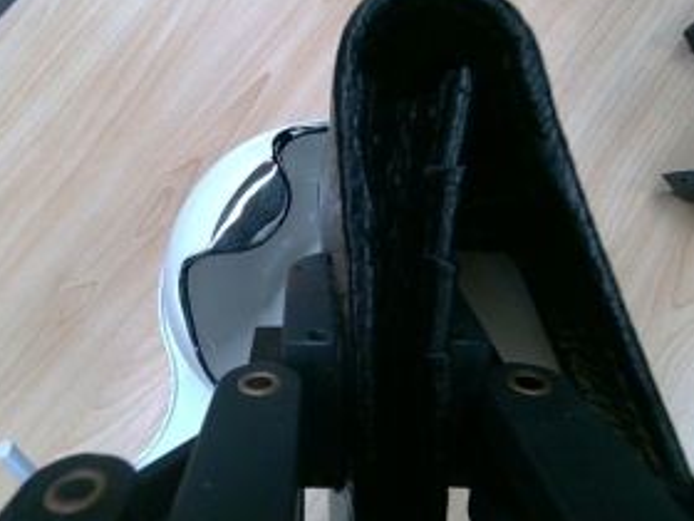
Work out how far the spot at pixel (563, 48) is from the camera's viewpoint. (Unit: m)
approximately 0.340 meters
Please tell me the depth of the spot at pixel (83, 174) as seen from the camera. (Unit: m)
approximately 0.327 meters
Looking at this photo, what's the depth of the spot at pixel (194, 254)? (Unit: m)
approximately 0.198 meters
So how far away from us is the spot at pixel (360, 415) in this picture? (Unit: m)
approximately 0.078 meters
